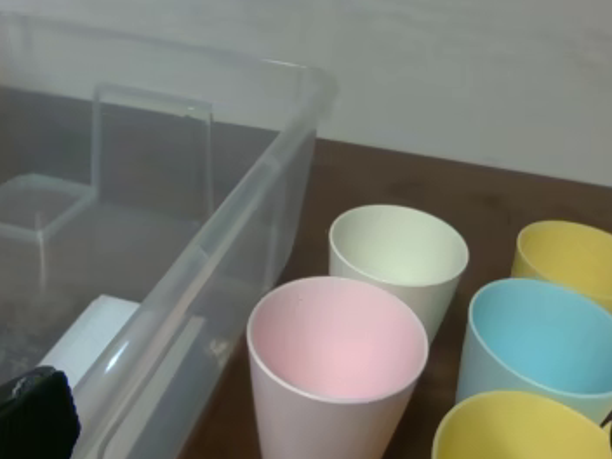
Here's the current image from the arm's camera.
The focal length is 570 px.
Query: Excluding the object nearer the right edge of the view, which one remains, the pink cup at (338, 346) or the yellow cup at (571, 254)?
Result: The pink cup.
Query: Turned upside down, would this picture show the yellow cup at (571, 254) on the gripper's right?
Result: No.
